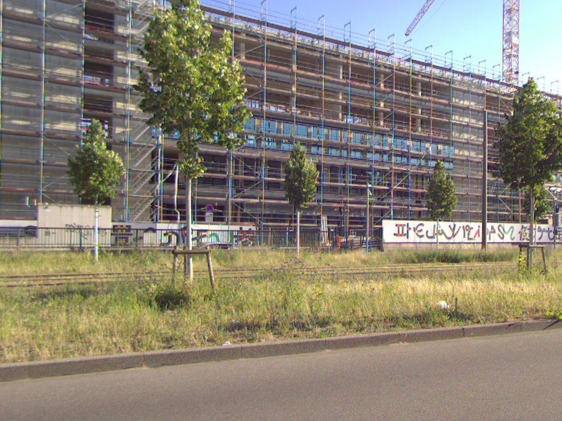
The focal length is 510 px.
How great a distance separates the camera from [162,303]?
29.9 ft

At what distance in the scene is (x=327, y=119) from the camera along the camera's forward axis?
50.9 m

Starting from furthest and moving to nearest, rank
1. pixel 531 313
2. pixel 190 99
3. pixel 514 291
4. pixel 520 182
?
pixel 520 182 > pixel 190 99 > pixel 514 291 > pixel 531 313

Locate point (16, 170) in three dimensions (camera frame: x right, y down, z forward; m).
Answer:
(-19.40, -2.84, 40.69)

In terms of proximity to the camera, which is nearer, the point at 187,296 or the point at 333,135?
the point at 187,296

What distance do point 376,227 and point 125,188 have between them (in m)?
26.1

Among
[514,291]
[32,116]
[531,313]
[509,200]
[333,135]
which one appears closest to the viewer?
[531,313]

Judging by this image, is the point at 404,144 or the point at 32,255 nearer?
the point at 32,255

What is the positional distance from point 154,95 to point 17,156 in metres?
34.4

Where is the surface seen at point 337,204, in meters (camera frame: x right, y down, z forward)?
(5.96, -0.56, 52.69)

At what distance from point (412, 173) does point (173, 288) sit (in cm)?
5099

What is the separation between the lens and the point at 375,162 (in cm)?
5293

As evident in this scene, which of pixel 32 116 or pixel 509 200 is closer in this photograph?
pixel 32 116

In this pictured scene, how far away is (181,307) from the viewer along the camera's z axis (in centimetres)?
855

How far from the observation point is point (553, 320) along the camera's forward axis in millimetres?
6986

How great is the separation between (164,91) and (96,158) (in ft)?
49.3

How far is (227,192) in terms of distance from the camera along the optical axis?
138ft

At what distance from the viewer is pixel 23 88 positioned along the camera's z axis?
134 feet

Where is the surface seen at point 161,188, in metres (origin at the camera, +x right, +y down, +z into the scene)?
(-10.00, -1.79, 45.23)

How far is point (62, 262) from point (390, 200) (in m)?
39.4

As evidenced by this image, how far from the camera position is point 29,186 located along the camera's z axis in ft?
129

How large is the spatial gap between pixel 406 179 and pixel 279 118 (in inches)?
596

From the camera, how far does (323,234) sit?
1958 inches
